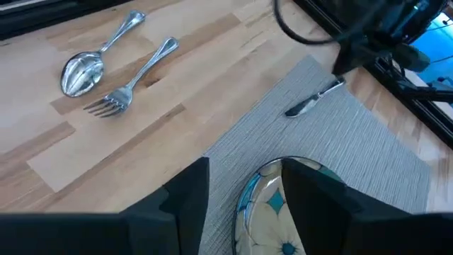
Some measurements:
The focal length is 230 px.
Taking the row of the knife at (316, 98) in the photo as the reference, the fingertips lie below it.
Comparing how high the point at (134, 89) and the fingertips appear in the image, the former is higher.
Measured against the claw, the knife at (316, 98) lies right.
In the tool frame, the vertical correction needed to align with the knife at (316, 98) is 4.0 cm down.
